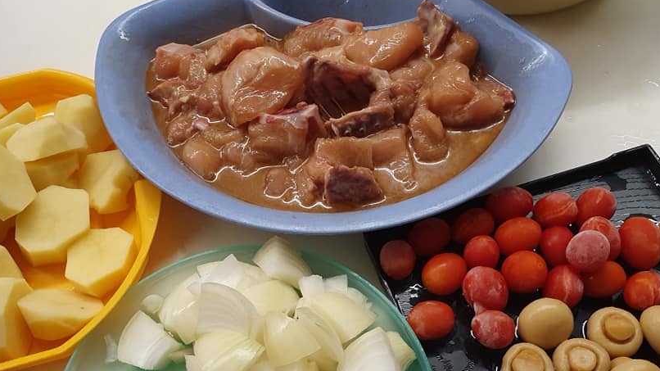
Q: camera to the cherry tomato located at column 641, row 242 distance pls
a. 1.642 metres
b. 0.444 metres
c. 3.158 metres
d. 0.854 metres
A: b. 0.444 metres
